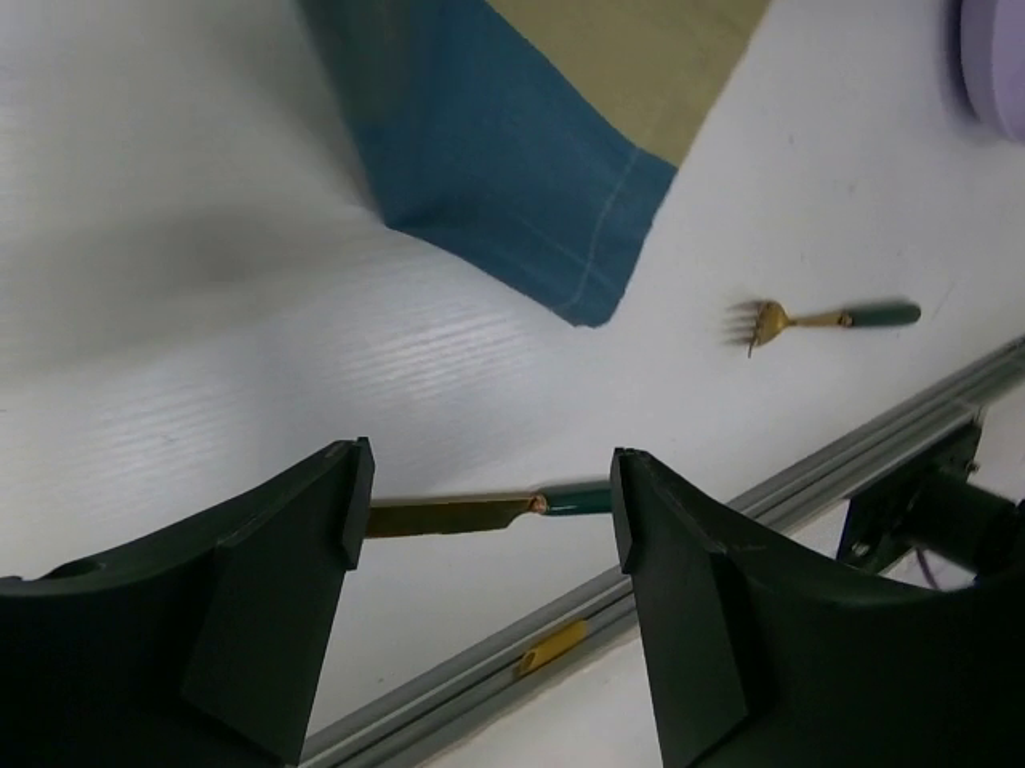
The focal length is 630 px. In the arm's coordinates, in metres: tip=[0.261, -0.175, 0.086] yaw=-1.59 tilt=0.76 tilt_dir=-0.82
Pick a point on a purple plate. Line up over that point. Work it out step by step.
Purple plate: pixel (990, 96)
Going straight down, the gripper lands at: (368, 370)
Offset right in the image: about 0.342 m
Offset up in the image: about 0.094 m
Image right, in the arm's axes = (cos(yaw), sin(yaw)) = (cos(-1.59), sin(-1.59)) = (-0.019, -1.000)
Image up, in the arm's axes = (-sin(yaw), cos(yaw)) = (1.000, -0.019)
Move = offset right * image right + offset up * image up = 0.342 * (-0.019, -1.000) + 0.094 * (1.000, -0.019) = (0.088, -0.344) m
New position = tip + move = (0.261, -0.175) + (0.088, -0.344) = (0.349, -0.519) m
Length of the move = sqrt(0.088^2 + (-0.344)^2) = 0.355 m
Already lined up (within 0.02 m)? 0.355 >= 0.02, so no
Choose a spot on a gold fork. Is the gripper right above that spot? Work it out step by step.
Gold fork: pixel (763, 320)
Going straight down, the gripper lands at: (368, 370)
Offset right in the image: about 0.207 m
Offset up in the image: about -0.014 m, ignoring height (the point only appears above the landing spot because of the viewpoint)
Image right, in the arm's axes = (cos(yaw), sin(yaw)) = (cos(-1.59), sin(-1.59)) = (-0.019, -1.000)
Image up, in the arm's axes = (-sin(yaw), cos(yaw)) = (1.000, -0.019)
Move = offset right * image right + offset up * image up = 0.207 * (-0.019, -1.000) + (-0.014) * (1.000, -0.019) = (-0.018, -0.207) m
New position = tip + move = (0.261, -0.175) + (-0.018, -0.207) = (0.243, -0.382) m
Length of the move = sqrt((-0.018)^2 + (-0.207)^2) = 0.208 m
Lined up (within 0.02 m)? 0.208 >= 0.02, so no
